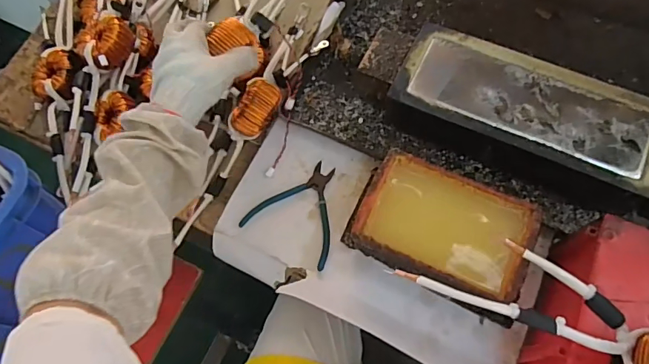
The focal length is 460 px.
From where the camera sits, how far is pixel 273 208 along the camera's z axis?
642 millimetres

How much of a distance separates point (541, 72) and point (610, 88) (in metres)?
0.088

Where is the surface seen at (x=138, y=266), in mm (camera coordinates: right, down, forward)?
(-155, 70, 384)

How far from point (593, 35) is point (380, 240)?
49.3 cm

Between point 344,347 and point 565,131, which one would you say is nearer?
point 565,131

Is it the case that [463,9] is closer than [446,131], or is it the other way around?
[446,131]

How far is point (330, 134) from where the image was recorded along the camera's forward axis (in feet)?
2.213

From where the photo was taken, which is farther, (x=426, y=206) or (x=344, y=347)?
(x=344, y=347)

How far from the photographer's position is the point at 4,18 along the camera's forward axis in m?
1.607

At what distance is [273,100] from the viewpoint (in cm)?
64.7

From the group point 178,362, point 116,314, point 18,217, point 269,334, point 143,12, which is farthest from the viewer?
point 178,362

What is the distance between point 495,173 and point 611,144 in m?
0.141

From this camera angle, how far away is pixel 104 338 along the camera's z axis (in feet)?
1.036

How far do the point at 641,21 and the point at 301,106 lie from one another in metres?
0.574

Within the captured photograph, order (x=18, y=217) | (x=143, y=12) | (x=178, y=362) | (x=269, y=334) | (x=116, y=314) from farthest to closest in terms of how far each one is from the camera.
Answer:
1. (x=178, y=362)
2. (x=143, y=12)
3. (x=269, y=334)
4. (x=18, y=217)
5. (x=116, y=314)

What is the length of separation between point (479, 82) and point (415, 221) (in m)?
0.211

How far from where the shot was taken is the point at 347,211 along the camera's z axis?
63.4cm

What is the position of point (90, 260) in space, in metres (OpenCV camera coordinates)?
(-0.174, 0.058, 0.343)

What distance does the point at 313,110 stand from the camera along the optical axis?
2.292 ft

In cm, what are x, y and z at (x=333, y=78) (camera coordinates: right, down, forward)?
(1.4, -16.2, 72.2)

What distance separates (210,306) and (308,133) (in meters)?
0.564

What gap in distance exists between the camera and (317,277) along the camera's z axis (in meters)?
0.593

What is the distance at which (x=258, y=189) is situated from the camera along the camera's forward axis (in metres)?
0.651
